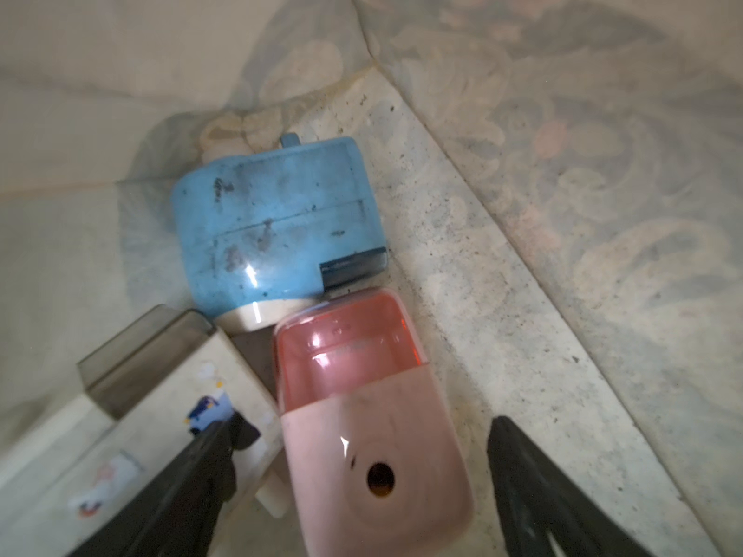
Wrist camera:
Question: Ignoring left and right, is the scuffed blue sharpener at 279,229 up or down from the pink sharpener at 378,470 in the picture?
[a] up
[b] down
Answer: a

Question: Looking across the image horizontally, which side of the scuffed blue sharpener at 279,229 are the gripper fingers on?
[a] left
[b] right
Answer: b

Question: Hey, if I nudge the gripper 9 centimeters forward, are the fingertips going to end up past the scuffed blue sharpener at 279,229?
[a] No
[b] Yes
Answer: b

